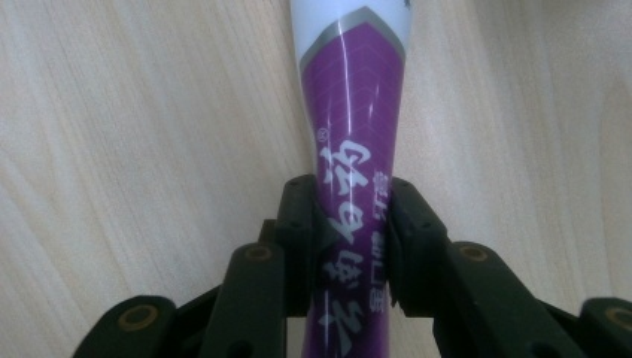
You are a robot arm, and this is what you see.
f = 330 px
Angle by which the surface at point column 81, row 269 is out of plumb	90 deg
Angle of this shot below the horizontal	81 deg
